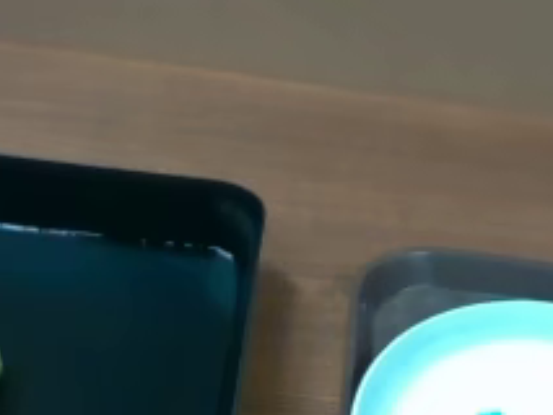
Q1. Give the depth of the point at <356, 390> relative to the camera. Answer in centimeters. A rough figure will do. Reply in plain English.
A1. Roughly 35 cm.

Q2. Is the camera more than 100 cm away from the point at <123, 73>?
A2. No

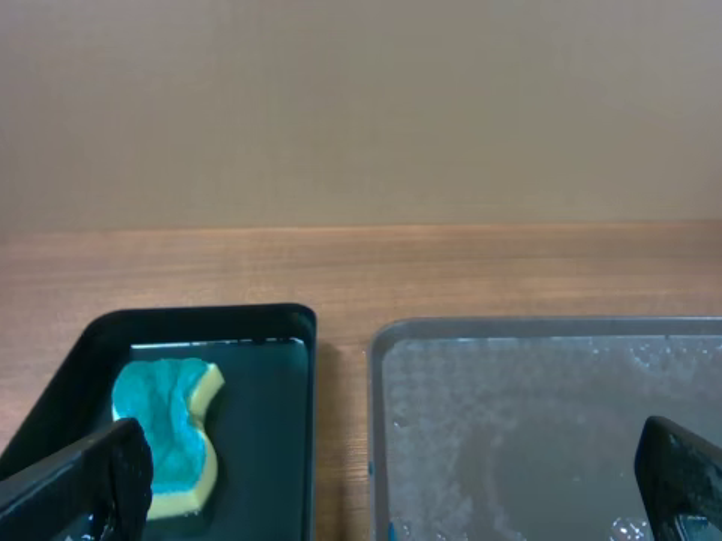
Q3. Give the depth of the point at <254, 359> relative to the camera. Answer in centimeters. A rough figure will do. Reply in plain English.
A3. Roughly 42 cm.

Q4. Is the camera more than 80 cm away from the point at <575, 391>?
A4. No

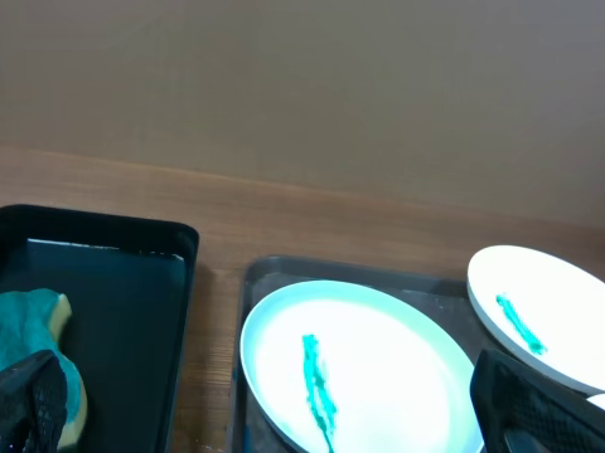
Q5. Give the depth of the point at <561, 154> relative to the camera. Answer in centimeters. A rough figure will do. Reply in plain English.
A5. Roughly 66 cm.

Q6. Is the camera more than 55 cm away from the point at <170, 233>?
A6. No

